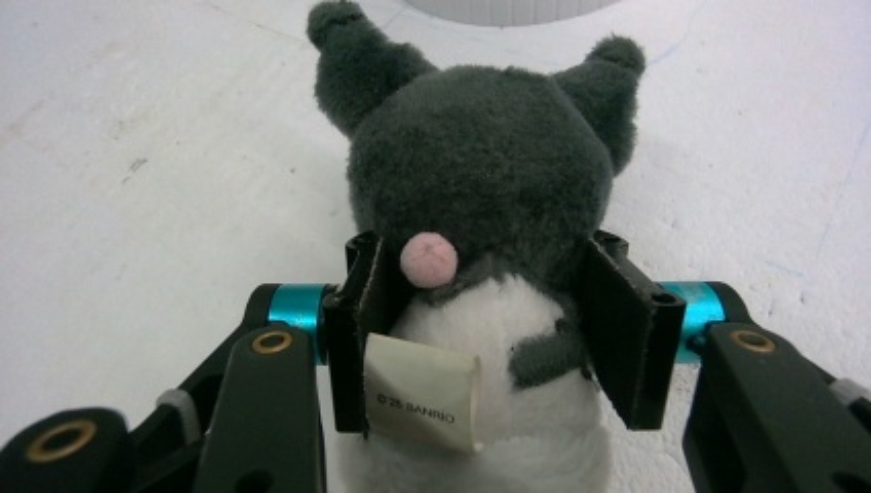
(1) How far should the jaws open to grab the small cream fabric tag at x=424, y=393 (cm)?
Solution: Looks like 1.9 cm.
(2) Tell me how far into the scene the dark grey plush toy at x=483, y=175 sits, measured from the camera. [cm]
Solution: Roughly 7.1 cm from the viewpoint.
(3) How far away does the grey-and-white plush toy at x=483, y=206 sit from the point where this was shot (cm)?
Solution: Roughly 7.2 cm from the viewpoint.
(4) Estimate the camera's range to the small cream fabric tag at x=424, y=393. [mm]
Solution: Estimated at 69 mm.
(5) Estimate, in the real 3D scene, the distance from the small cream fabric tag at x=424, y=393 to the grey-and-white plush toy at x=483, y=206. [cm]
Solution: The distance is about 3.1 cm.
